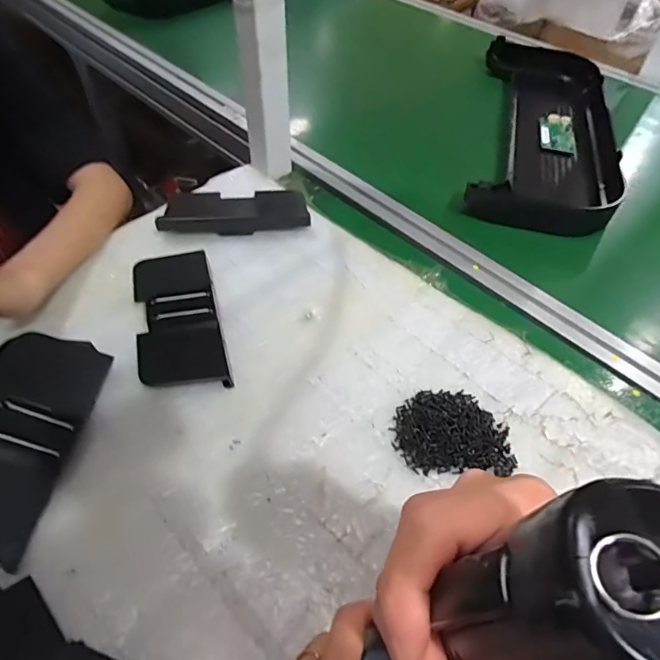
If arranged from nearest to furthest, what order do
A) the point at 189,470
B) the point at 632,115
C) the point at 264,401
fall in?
1. the point at 189,470
2. the point at 264,401
3. the point at 632,115

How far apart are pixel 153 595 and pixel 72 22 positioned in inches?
43.29

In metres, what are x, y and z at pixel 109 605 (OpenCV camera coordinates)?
(-0.139, 0.174, 0.309)

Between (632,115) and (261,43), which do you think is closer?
(261,43)

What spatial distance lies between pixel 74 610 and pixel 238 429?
6.05 inches

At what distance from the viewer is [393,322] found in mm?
472

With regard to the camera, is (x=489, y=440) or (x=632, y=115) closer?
(x=489, y=440)

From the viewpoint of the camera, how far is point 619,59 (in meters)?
1.64

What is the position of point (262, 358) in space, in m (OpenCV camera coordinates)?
(-0.061, 0.025, 0.440)

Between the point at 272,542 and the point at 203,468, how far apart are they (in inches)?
3.13

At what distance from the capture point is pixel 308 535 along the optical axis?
13.53 inches

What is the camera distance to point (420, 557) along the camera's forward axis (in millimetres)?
134

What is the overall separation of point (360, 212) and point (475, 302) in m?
0.19

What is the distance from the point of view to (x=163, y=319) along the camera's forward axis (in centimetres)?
43.5

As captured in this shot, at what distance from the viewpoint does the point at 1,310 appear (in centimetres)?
39.4

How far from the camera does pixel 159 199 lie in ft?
4.86

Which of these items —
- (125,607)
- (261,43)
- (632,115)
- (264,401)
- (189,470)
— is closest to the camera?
(125,607)

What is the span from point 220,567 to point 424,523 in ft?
0.79

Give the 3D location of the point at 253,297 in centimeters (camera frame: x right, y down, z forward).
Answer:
(-7.7, -3.3, 48.9)

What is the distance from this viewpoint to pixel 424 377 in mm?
432

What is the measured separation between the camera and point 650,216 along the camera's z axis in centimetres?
74.7

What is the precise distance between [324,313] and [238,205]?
7.52 inches

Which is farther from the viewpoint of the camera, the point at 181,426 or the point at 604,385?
the point at 604,385
